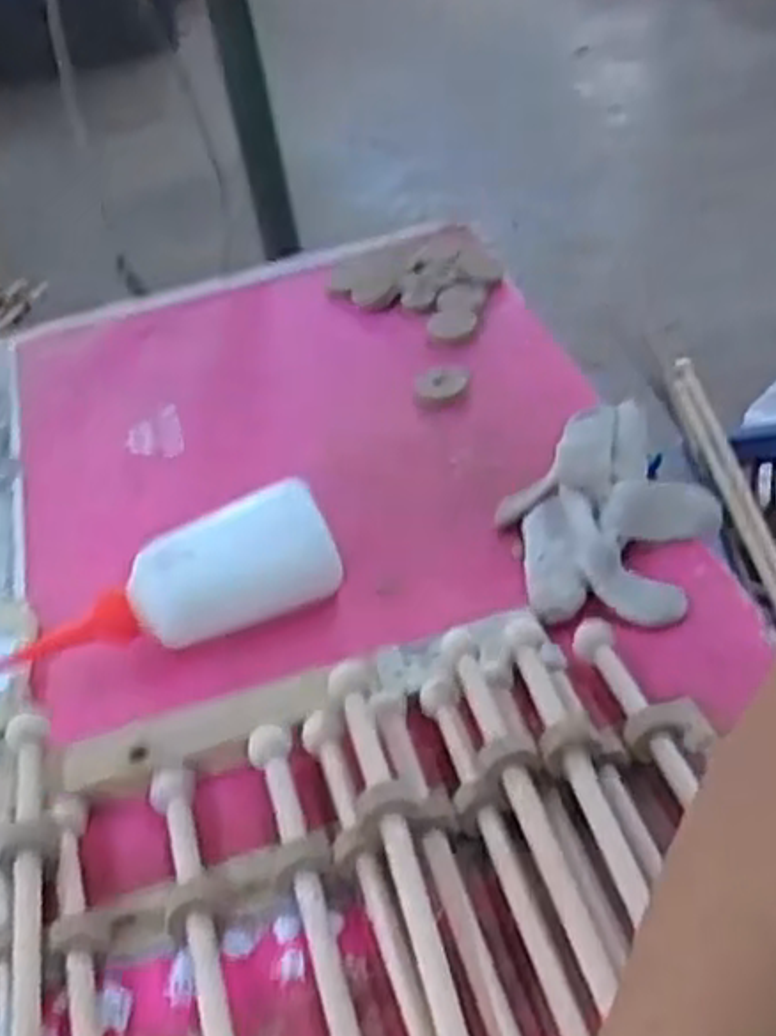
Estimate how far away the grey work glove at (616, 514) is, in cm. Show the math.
Opposite edges: (631, 398), (632, 625)
Physical size ≈ 11.9 cm
Size in the image = √((632 − 631)² + (625 − 398)²) = 227 px
Focal length ≈ 1220 px
Distance from the camera = focal length × physical size ÷ size in the image = 1220 × 11.9 ÷ 227 = 64.0 cm
